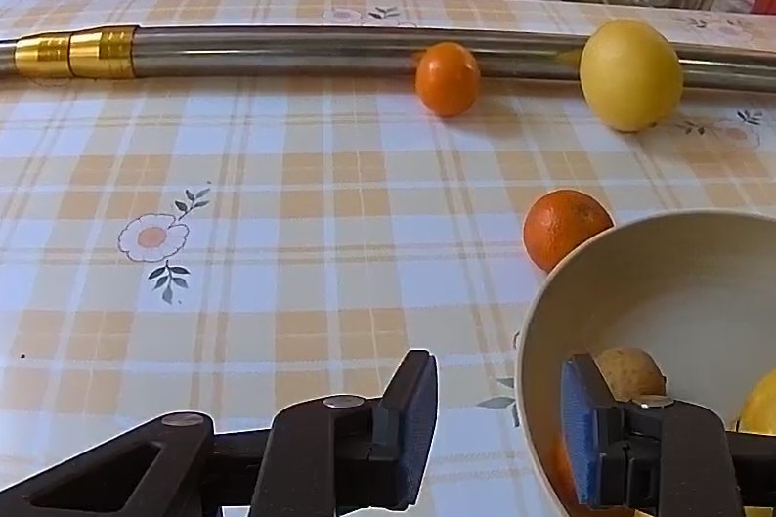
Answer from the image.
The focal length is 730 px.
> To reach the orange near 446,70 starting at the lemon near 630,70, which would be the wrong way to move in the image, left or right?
right
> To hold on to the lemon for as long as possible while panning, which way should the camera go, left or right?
right
